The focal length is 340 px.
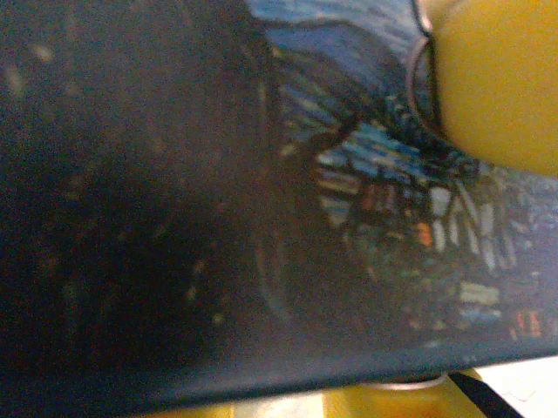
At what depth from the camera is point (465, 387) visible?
0.193ft

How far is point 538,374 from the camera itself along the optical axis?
0.176 meters

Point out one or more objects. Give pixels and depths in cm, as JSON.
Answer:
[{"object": "yellow strip", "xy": [410, 401], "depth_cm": 5.8}]
